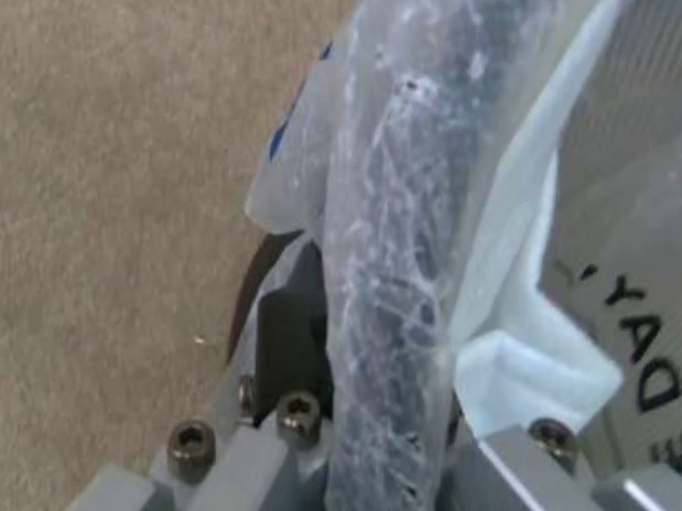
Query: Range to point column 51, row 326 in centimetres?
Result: 33.1 cm
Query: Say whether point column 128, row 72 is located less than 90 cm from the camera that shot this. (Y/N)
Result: Y
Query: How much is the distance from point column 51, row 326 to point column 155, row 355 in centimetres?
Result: 6.9 cm
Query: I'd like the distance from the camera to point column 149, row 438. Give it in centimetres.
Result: 33.4 cm
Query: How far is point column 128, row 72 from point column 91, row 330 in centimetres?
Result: 14.7 cm
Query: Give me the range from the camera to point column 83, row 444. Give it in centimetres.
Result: 32.2 cm
